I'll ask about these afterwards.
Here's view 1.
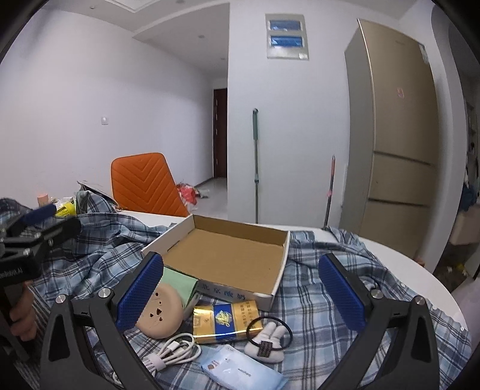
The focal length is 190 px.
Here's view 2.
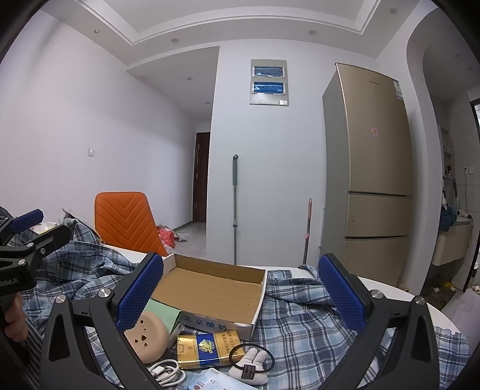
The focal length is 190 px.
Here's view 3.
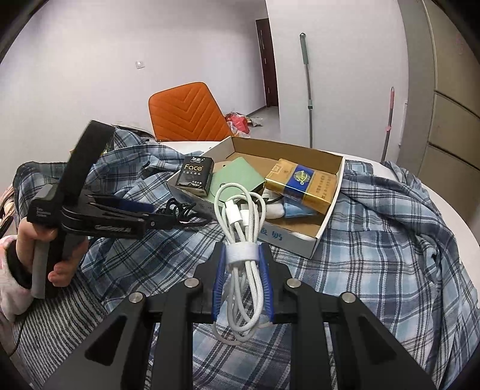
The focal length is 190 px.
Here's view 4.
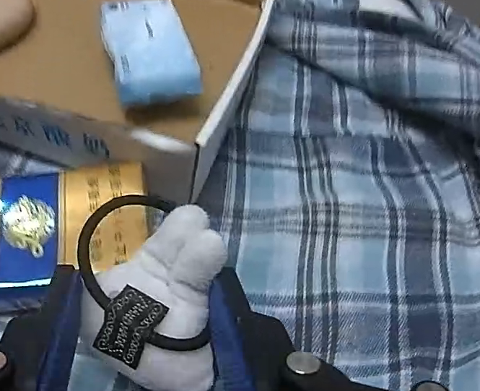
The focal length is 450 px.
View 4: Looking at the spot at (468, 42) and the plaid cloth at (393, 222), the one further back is the spot at (468, 42).
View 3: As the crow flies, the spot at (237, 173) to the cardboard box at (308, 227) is 138mm.
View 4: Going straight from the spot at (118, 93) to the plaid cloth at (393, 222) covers 146mm.
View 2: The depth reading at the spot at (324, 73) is 1263mm.
